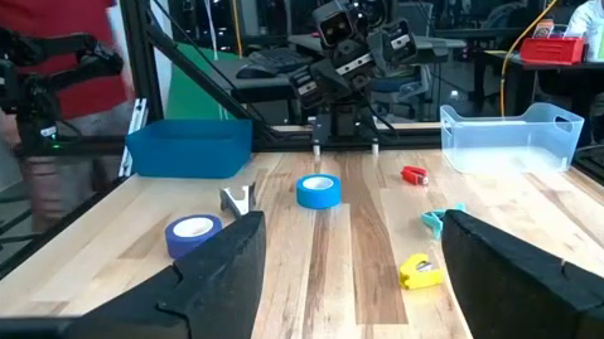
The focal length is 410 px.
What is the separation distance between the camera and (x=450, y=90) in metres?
3.237

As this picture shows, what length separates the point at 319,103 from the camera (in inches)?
23.28

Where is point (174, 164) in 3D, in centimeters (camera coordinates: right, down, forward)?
(-20.5, -0.9, 67.0)

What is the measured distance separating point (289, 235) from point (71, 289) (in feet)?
0.751

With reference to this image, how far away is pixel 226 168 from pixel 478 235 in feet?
1.941

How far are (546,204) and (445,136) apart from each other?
210 mm

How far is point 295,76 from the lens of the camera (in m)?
0.582

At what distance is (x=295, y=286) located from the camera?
1.303 ft

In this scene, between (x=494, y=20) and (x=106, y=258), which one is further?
(x=494, y=20)

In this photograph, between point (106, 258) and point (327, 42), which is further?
point (327, 42)

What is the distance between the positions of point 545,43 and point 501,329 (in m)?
2.602

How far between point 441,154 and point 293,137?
0.924ft

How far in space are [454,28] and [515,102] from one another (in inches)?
50.64

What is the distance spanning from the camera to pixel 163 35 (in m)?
0.730

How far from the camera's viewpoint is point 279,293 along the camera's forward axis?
39.1 cm

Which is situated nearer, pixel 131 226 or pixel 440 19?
pixel 131 226

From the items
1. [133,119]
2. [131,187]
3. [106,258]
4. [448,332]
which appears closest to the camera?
[448,332]

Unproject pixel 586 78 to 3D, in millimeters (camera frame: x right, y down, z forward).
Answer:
(1740, -554, 2376)

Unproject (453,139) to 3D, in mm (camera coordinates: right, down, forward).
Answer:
(240, -48, 634)

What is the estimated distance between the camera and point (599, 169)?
58.5 cm

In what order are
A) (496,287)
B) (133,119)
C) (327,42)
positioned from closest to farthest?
1. (496,287)
2. (327,42)
3. (133,119)

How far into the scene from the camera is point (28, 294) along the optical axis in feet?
1.346

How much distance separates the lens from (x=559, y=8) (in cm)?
272.2
